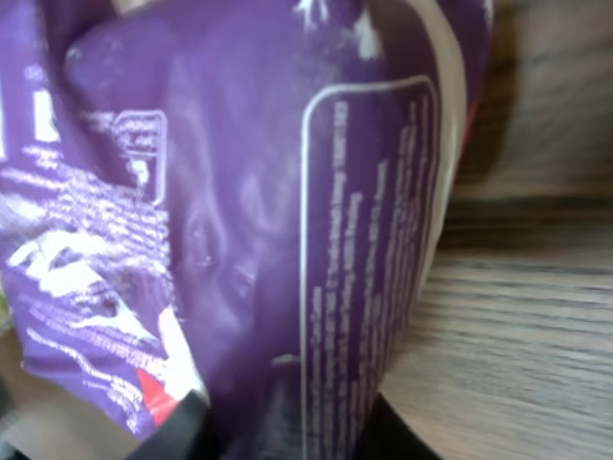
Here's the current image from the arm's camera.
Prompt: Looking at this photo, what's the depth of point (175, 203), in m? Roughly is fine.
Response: About 0.06 m.

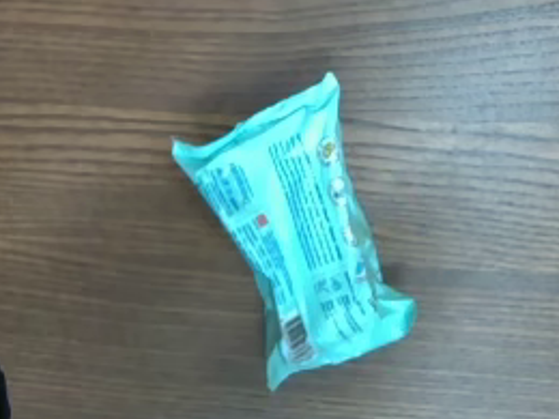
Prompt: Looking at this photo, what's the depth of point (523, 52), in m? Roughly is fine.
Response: About 0.33 m.

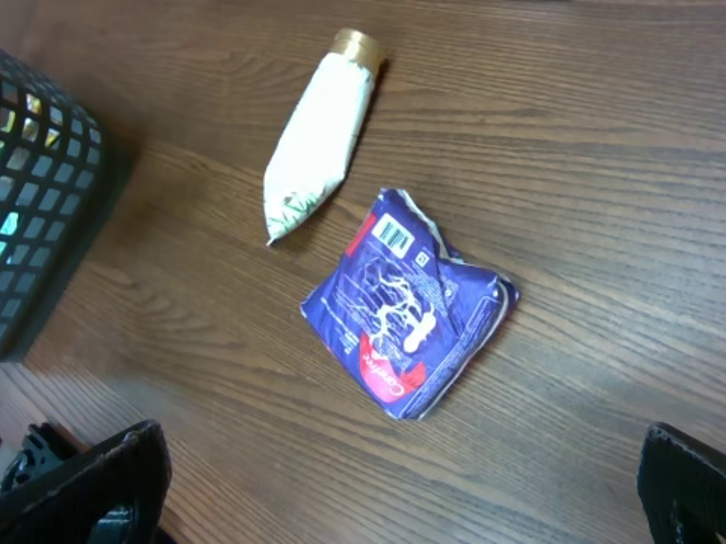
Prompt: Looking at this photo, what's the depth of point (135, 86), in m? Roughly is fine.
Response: About 0.65 m.

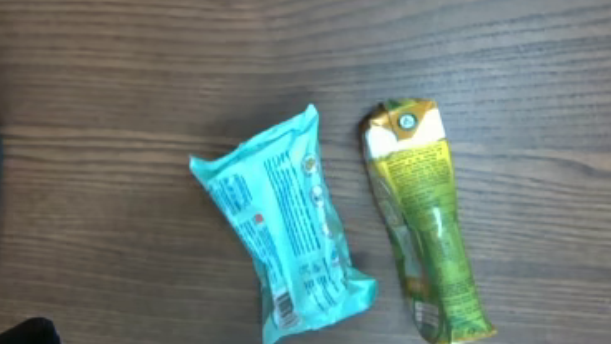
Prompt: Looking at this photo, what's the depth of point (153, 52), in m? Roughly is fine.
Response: About 0.35 m.

